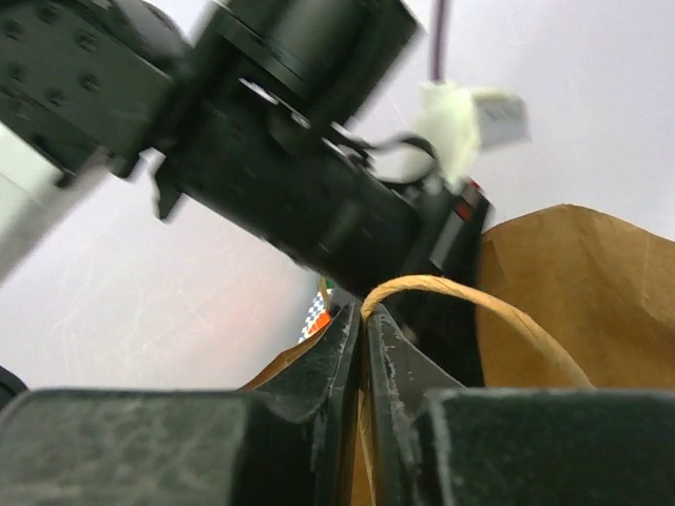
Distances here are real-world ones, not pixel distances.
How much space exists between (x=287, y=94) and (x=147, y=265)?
0.619 metres

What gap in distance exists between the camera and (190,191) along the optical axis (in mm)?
199

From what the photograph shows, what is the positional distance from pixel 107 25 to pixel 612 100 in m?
0.603

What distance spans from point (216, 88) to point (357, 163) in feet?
0.226

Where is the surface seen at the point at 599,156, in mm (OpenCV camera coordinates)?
(367, -135, 614)

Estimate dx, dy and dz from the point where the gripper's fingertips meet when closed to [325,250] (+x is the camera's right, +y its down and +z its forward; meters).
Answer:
(-0.014, -0.021, 0.059)

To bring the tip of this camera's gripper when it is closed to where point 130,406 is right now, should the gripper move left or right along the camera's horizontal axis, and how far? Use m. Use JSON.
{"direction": "left", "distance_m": 0.023}

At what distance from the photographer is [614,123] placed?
0.579 meters

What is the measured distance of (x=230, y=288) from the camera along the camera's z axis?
2.706 ft

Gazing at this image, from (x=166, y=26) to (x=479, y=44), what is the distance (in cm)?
55.3

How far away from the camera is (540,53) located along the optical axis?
0.593m

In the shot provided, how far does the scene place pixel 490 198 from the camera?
76.5 centimetres

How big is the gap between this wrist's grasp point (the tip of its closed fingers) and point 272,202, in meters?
0.075

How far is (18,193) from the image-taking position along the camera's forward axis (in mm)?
191

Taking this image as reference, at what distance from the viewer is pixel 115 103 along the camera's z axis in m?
0.171

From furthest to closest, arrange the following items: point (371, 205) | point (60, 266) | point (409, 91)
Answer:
point (409, 91), point (60, 266), point (371, 205)

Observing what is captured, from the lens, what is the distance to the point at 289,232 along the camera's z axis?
0.673 feet

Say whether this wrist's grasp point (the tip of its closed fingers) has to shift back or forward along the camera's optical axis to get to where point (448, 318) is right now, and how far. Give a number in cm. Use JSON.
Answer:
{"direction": "forward", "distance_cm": 7.8}

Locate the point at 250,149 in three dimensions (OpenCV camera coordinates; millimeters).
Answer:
(-36, -43, 191)

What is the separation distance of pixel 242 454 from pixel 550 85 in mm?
689

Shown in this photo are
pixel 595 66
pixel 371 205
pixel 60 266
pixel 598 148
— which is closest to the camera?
pixel 371 205

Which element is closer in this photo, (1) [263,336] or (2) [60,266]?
(2) [60,266]

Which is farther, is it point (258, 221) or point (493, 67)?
point (493, 67)

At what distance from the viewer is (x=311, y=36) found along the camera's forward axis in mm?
172

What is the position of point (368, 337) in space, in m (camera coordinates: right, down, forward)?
(0.008, 0.021, 0.113)

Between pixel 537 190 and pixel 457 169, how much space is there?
1.773 feet

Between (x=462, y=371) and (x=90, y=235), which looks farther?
(x=90, y=235)
